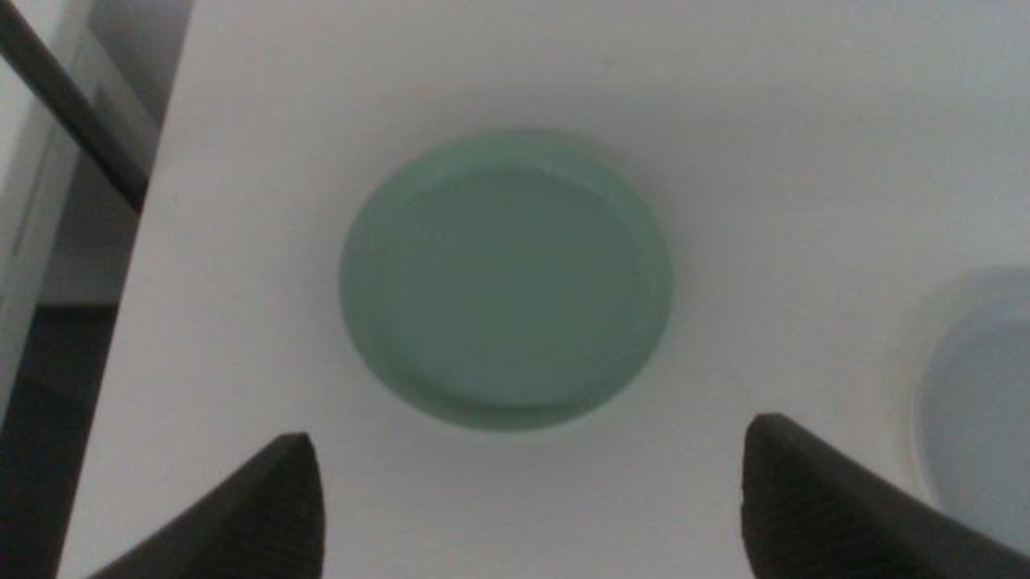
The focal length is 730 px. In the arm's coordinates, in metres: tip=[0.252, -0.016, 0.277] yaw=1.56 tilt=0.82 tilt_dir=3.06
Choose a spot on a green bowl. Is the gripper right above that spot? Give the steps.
Green bowl: at (502, 280)
Spot straight below the gripper: below the image
Error right in the image ≈ 0.006 m
Error up in the image ≈ 0.164 m
Image right, in the arm's axes = (cos(yaw), sin(yaw)) = (cos(1.56), sin(1.56)) = (0.011, 1.000)
Image up, in the arm's axes = (-sin(yaw), cos(yaw)) = (-1.000, 0.011)
Move = error right × image right + error up × image up = 0.006 × (0.011, 1.000) + 0.164 × (-1.000, 0.011) = (-0.164, 0.008) m
Goal = tip + move = (0.252, -0.016) + (-0.164, 0.008) = (0.088, -0.008) m
Length of the move = √((-0.164)² + 0.008²) = 0.164 m
Lined up (within 0.02 m)? 0.164 ≥ 0.02, so no
